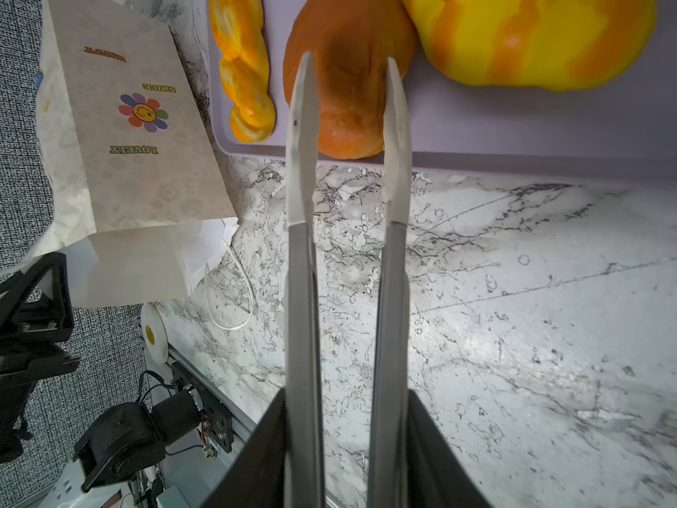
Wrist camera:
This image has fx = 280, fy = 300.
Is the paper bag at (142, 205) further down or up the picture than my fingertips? Up
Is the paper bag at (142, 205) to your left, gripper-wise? Yes
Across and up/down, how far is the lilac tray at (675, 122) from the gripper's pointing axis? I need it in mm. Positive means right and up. 134, 77
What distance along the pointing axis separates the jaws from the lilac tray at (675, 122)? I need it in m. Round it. 0.06
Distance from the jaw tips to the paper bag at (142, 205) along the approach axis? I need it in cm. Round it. 17
